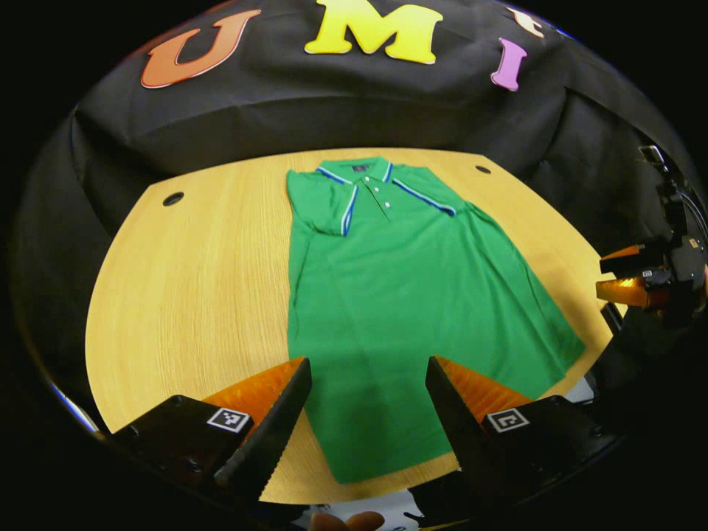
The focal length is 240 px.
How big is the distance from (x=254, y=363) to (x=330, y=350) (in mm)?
75

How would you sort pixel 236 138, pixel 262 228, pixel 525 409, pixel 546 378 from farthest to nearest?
1. pixel 236 138
2. pixel 262 228
3. pixel 546 378
4. pixel 525 409

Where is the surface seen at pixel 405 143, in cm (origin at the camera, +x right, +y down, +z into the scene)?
(14.8, -41.9, 61.2)

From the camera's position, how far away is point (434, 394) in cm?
11.5

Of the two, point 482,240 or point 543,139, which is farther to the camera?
point 543,139

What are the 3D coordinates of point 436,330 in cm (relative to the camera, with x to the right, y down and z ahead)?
(8.4, 7.7, 22.5)

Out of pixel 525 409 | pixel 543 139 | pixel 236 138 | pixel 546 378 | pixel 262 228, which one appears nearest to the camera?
pixel 525 409

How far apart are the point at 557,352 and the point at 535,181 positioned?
0.92 m

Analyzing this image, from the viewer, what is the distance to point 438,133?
593 millimetres

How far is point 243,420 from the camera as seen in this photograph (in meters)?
0.06

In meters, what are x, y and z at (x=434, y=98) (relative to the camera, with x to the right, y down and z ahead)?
(0.214, -0.541, 0.478)

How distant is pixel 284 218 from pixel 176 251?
17.9 centimetres

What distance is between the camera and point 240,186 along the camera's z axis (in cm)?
40.9

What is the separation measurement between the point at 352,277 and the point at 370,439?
0.628ft

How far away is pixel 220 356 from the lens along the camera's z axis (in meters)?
0.19

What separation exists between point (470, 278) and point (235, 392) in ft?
0.94

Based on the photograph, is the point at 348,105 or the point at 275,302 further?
the point at 348,105

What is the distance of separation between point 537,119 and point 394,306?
0.99m

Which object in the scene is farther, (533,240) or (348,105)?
(348,105)

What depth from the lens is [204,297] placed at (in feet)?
0.77

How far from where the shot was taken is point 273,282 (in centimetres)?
25.7

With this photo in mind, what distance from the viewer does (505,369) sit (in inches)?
7.53

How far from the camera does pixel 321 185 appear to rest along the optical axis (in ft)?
1.31
